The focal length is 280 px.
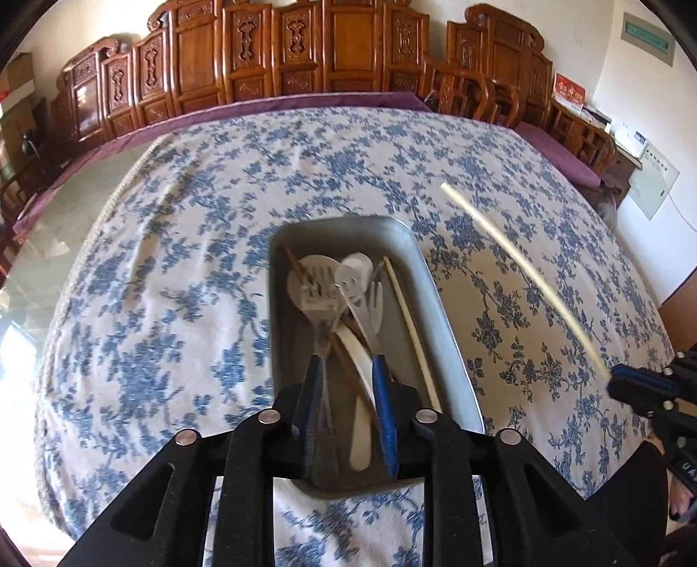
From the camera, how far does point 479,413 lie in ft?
0.47

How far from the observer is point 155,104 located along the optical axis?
0.88m

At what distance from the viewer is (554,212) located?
0.39 metres

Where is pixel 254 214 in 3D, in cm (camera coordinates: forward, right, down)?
(32.2, -11.6, -8.6)

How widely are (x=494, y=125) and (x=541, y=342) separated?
2.309ft

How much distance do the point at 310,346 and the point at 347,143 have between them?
38.1cm

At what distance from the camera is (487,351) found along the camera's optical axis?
22.8 centimetres

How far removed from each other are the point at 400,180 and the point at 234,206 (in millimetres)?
232

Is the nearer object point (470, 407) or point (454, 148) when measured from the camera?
point (470, 407)

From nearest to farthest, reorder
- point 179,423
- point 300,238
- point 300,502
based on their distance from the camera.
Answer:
point 300,502 → point 179,423 → point 300,238

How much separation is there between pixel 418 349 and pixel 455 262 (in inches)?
4.76

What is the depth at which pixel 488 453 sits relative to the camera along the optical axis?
6.3cm

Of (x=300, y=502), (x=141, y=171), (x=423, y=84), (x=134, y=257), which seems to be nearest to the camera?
(x=300, y=502)

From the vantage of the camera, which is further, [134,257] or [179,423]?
[134,257]

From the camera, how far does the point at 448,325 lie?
0.594ft

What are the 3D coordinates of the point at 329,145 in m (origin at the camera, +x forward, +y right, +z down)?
(0.441, -0.033, -0.241)

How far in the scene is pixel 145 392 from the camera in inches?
7.24

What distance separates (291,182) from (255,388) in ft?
0.89

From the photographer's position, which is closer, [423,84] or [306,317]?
[306,317]

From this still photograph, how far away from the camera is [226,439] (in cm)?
6.9

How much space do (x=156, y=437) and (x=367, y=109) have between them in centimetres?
72.1

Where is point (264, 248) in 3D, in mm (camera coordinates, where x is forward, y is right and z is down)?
(289, -90, -39)

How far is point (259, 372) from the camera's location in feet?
0.68
